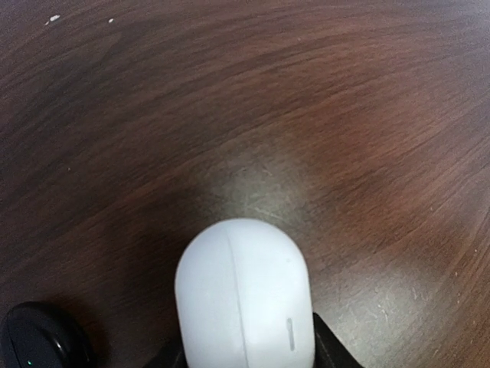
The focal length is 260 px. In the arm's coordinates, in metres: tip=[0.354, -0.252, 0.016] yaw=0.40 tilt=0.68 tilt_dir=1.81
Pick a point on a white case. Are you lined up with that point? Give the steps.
White case: at (243, 295)
Spot straight below the gripper: (254, 325)
Error right in the image: about -0.008 m
Error up in the image: about 0.017 m
Image right, in the arm's axes = (cos(yaw), sin(yaw)) = (cos(0.40), sin(0.40)) = (0.921, 0.389)
Image up, in the arm's axes = (-sin(yaw), cos(yaw)) = (-0.389, 0.921)
Move = error right * image right + error up * image up = -0.008 * (0.921, 0.389) + 0.017 * (-0.389, 0.921) = (-0.014, 0.013) m
New position = tip + move = (0.354, -0.252) + (-0.014, 0.013) = (0.340, -0.239) m
Length of the move = sqrt((-0.014)^2 + 0.013^2) = 0.019 m
Lined up (within 0.02 m)? 0.019 < 0.02, so yes
